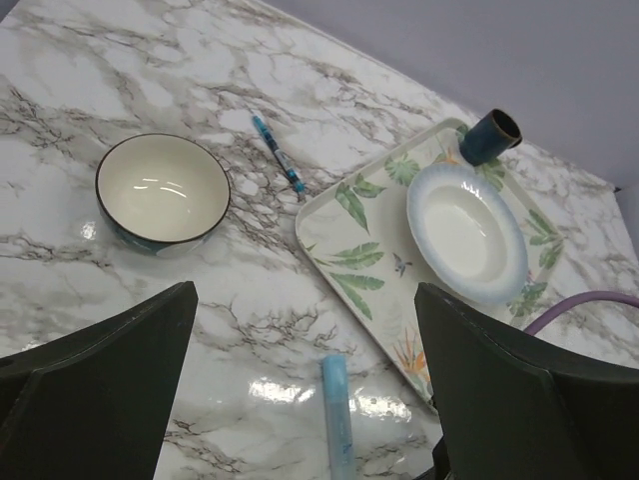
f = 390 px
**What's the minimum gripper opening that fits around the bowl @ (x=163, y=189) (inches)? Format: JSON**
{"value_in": 4.3}

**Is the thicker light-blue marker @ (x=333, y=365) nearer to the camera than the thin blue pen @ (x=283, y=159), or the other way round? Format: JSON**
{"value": "thicker light-blue marker"}

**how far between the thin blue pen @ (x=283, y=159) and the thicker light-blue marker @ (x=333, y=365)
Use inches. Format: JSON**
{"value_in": 10.0}

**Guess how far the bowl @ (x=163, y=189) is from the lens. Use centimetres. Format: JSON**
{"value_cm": 37.7}

